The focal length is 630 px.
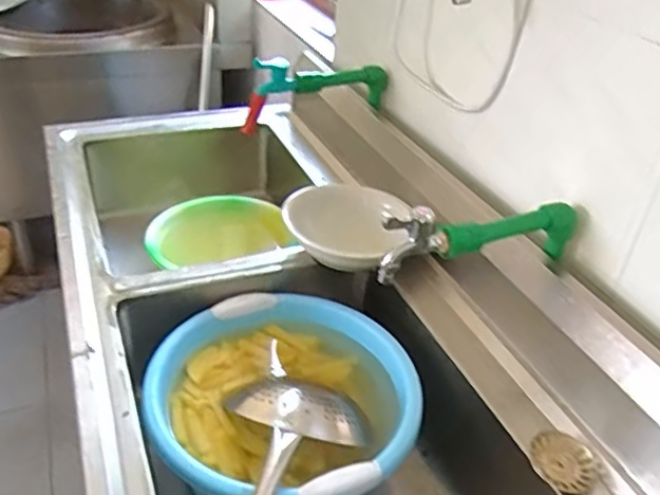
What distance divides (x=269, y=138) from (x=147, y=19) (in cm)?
73.7

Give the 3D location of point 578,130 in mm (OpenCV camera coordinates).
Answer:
(302, -142, 764)

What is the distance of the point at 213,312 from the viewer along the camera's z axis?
927mm

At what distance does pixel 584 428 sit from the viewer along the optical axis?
2.404 feet

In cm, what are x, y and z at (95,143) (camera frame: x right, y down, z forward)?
(-47.5, -21.1, 127.7)

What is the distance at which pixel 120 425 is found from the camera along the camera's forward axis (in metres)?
0.702

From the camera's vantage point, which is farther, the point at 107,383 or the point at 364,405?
the point at 364,405

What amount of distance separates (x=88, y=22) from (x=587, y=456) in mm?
1942

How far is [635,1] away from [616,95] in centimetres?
9.9

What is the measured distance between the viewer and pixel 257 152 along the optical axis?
1.388m

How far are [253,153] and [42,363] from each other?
0.864 m

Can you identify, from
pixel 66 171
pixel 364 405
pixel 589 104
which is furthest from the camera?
pixel 66 171

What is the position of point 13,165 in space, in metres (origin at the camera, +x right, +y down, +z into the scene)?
(-0.941, -0.243, 1.873)

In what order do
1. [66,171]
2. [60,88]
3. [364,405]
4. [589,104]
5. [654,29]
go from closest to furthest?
[654,29]
[589,104]
[364,405]
[66,171]
[60,88]

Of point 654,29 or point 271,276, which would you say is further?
point 271,276

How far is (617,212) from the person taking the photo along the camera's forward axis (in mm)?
727

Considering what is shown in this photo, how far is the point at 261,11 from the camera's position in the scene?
1753mm

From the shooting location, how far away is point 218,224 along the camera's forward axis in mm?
1285

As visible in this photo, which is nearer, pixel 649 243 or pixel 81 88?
pixel 649 243

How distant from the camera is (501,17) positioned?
82.6 cm

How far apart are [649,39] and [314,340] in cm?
57.4

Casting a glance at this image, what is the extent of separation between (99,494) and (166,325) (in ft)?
0.949

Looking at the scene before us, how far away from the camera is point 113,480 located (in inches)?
25.50
